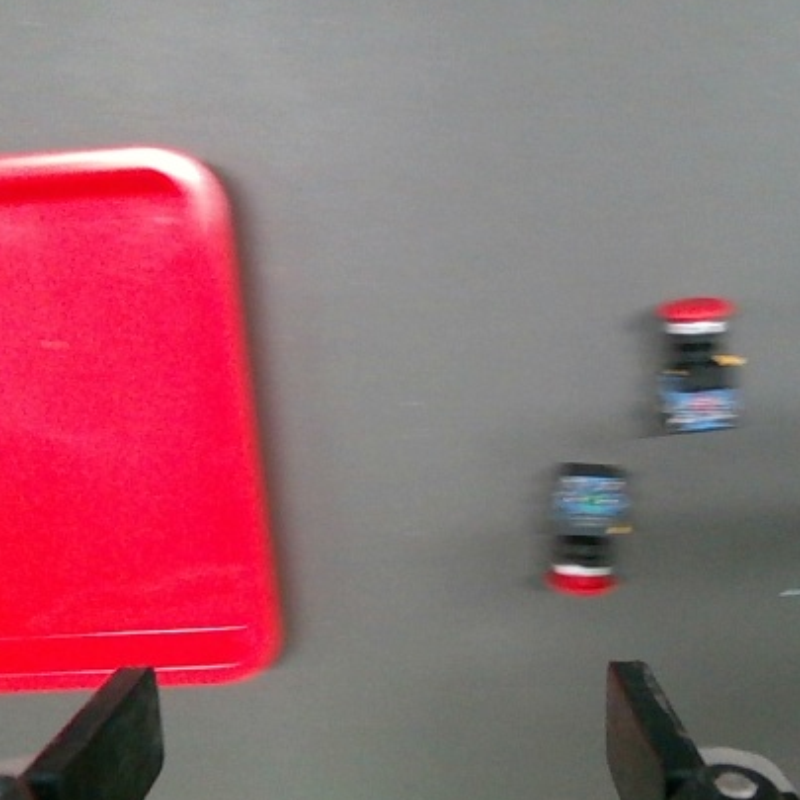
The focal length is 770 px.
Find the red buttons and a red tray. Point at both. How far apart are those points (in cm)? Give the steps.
Red buttons: at (589, 528), depth ≈ 46.8 cm
Red tray: at (34, 419), depth ≈ 48.2 cm
Offset in the image plane ≈ 35.4 cm
Depth offset = 48.2 − 46.8 = 1.4 cm
Total distance = √(offset in the image plane² + depth offset²) = √(35.4² + 1.4²) = 35.4 cm
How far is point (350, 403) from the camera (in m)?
0.479
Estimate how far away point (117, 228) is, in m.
0.452
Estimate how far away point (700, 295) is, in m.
0.459
